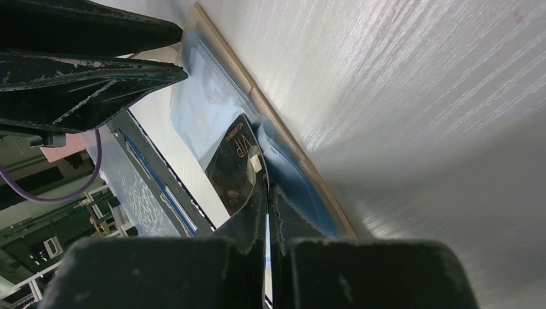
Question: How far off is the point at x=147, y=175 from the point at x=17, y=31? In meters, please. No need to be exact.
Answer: 0.25

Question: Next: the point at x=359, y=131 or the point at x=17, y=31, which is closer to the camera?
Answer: point at x=359, y=131

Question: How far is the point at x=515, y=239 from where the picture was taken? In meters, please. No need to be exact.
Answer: 0.08

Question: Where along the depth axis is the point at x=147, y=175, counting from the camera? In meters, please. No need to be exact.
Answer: 0.37

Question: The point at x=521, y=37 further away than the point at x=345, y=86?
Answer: no

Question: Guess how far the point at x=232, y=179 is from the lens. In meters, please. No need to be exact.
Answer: 0.18

